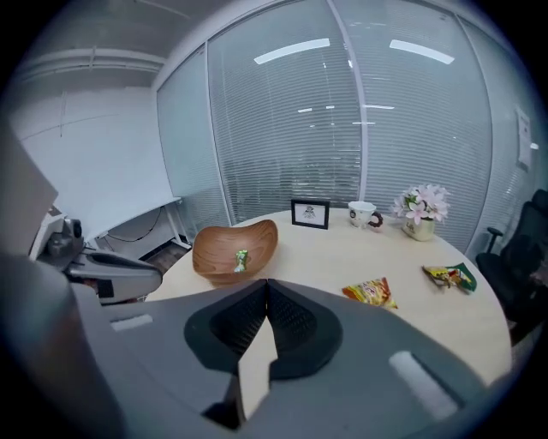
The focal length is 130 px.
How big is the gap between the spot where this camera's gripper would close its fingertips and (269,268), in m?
0.239

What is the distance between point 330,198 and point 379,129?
19.93 inches

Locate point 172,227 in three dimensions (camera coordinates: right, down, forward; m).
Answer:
(-1.461, 0.147, 1.613)

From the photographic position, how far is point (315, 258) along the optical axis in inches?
13.53

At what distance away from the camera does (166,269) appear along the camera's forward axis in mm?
1289

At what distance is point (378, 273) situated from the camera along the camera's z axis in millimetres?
252

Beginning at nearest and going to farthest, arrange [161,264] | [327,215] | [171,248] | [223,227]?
[223,227]
[327,215]
[161,264]
[171,248]

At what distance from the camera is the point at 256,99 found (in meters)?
0.708

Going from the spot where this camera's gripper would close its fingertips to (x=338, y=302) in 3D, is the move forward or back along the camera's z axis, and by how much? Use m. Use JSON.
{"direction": "back", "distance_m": 0.045}

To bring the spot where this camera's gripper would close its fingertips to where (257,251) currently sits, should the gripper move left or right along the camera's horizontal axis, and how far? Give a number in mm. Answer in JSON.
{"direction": "left", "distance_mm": 38}

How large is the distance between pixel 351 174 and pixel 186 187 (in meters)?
1.653

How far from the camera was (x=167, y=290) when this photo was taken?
0.862 feet

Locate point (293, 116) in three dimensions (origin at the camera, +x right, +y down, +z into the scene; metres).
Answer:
(0.128, -0.630, 0.679)

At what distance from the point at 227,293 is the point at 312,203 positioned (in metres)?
0.454

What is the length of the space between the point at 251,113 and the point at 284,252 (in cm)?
94.6

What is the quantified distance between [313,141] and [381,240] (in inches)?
25.56

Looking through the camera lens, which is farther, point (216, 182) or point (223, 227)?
point (216, 182)

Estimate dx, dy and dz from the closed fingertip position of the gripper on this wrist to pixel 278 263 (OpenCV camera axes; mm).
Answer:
(24, 74, 238)

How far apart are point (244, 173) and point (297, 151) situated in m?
0.450

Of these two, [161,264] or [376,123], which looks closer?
[376,123]

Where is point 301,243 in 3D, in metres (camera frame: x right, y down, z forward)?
(0.096, 0.087, 0.415)

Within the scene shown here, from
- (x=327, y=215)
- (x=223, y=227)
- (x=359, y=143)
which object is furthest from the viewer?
(x=359, y=143)

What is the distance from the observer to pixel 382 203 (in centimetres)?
64.2

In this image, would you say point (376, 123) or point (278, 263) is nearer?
point (278, 263)

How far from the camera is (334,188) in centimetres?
75.8

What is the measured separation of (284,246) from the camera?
0.415 m

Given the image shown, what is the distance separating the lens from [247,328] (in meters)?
0.071
